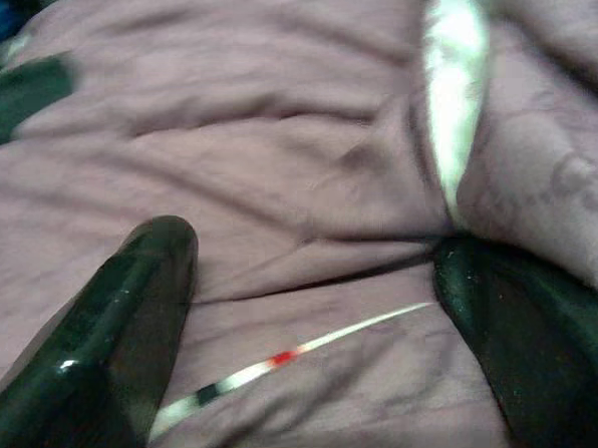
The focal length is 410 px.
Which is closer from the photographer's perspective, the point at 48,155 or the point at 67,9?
the point at 48,155

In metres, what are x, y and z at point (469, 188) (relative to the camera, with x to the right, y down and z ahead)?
(0.034, -0.007, 0.083)

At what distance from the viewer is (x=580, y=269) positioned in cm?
6.2

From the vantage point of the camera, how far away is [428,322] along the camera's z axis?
3.61 inches

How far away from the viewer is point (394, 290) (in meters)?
0.096

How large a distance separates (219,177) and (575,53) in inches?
3.34

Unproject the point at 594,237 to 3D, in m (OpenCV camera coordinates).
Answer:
(0.043, 0.002, 0.059)

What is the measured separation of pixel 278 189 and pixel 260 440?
62 millimetres

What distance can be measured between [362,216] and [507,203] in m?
0.033

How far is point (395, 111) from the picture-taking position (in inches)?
4.10

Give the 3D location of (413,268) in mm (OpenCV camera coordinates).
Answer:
(28, 11, 99)

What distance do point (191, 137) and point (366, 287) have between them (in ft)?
0.219

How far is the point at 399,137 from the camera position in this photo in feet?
0.319

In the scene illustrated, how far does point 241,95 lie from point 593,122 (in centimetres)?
8.7

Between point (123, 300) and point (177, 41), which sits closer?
point (123, 300)

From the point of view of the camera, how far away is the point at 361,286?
9.8cm

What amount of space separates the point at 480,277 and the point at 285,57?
0.292 feet

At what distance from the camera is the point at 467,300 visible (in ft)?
0.295

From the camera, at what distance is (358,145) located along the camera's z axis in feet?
0.360

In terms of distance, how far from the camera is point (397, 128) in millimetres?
99

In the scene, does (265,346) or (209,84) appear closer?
(265,346)

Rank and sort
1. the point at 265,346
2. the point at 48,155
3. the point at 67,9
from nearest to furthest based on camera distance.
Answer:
the point at 265,346 < the point at 48,155 < the point at 67,9

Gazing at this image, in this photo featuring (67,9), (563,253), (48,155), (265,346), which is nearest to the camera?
(563,253)
